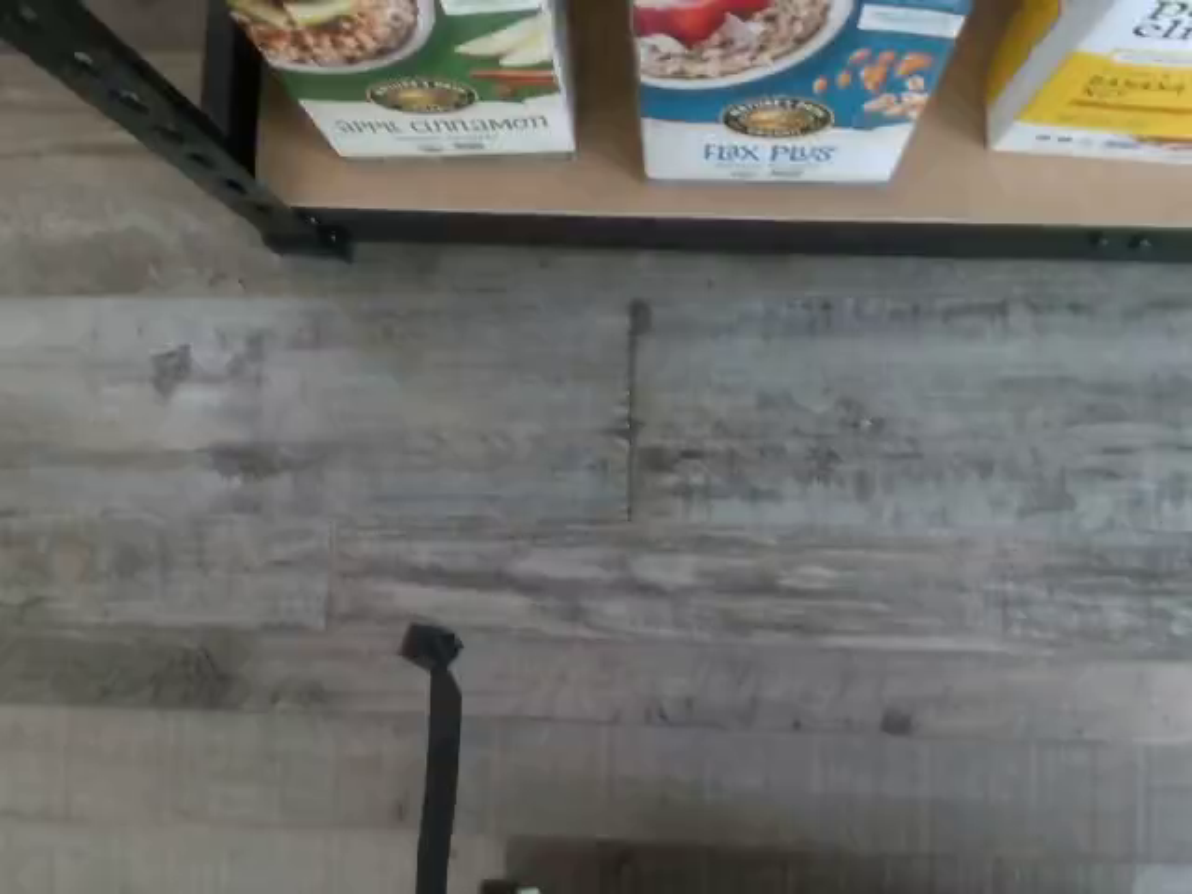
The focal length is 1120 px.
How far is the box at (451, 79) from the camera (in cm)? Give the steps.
True span ≈ 12.6 cm
Edge pixels: (282, 79), (567, 79)
Apparent span = 567 − 282 = 285 px
Depth = focal length × true span / apparent span = 1120 × 12.6 / 285 = 49.5 cm
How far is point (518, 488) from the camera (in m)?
0.66
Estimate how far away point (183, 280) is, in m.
0.69
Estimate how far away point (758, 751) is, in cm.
64.3
